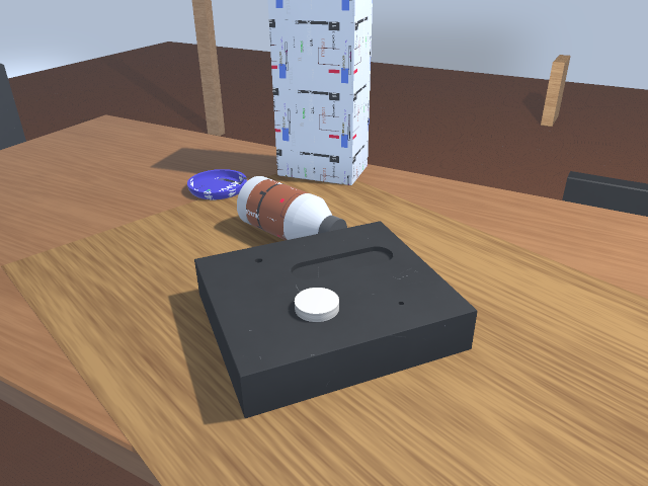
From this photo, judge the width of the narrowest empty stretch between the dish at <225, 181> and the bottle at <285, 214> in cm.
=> 7 cm.
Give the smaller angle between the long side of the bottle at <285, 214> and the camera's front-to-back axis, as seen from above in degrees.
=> 48°.
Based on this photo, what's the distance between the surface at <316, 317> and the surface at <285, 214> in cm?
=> 17 cm.
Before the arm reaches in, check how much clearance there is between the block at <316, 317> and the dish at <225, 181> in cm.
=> 19 cm.
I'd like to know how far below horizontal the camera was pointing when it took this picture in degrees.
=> 30°.
